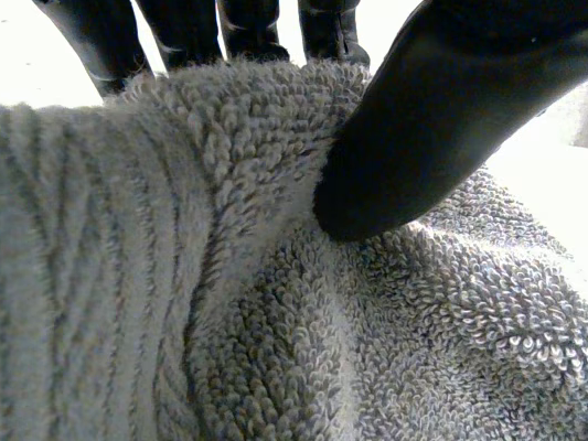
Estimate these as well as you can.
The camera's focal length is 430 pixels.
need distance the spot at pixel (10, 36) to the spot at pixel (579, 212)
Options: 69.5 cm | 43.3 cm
69.5 cm

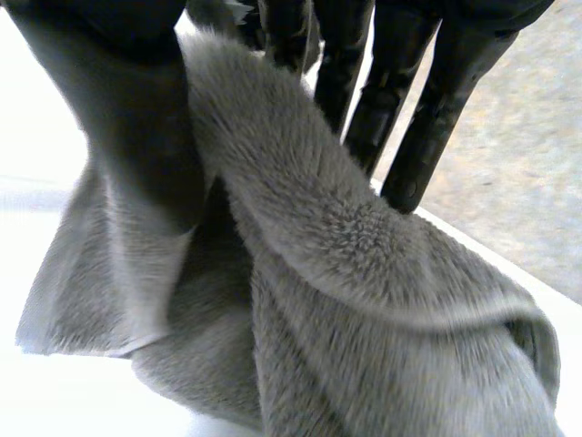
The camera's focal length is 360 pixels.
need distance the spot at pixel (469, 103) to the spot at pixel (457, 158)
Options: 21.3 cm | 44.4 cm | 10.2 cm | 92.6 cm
10.2 cm

